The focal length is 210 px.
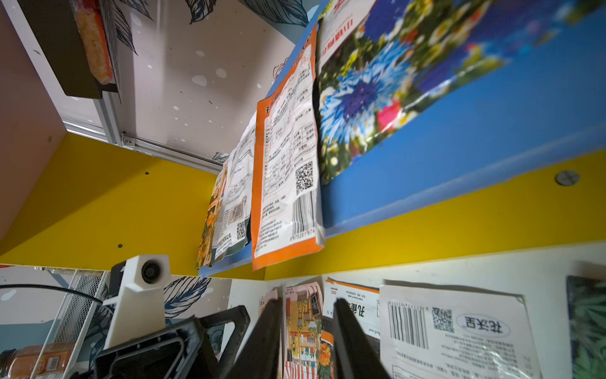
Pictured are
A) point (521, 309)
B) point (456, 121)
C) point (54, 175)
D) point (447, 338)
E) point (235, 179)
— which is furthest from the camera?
point (54, 175)

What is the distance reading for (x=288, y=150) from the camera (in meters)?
0.153

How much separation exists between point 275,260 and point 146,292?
16.0 centimetres

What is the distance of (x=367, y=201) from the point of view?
86 millimetres

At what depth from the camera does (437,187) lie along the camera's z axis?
2.56 inches

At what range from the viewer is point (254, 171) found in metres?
0.210

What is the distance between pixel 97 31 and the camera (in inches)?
8.72

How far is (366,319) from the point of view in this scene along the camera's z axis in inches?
9.29

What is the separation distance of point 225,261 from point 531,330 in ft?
0.831

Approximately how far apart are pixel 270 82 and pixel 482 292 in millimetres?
481

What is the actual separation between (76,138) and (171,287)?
1.531 ft

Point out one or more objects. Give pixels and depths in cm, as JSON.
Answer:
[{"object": "orange-edged seed bag", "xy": [284, 183], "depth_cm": 14.6}]

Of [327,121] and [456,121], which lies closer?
[456,121]

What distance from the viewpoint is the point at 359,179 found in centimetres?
9.3

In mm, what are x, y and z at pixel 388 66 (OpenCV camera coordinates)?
(36, -47, 89)

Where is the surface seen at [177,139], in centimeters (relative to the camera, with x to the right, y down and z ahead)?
(-40.5, -14.3, 68.3)

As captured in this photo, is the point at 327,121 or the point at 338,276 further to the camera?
the point at 338,276

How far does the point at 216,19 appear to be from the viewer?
0.374 m
